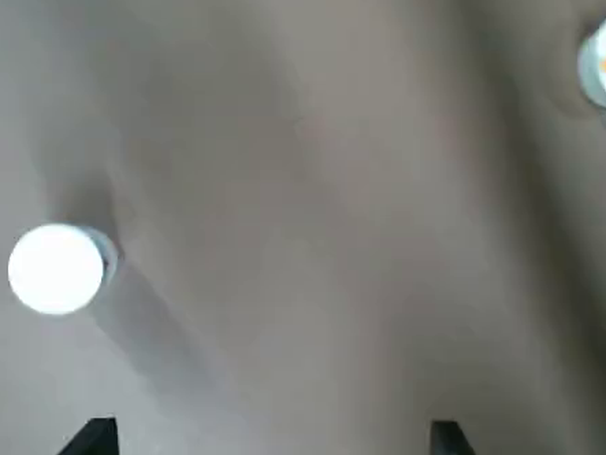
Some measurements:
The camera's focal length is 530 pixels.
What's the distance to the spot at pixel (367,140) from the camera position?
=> 59.3 cm
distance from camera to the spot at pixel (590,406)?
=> 67.3 cm
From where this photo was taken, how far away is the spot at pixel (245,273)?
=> 56.0 cm
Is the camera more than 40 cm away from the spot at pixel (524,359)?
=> Yes
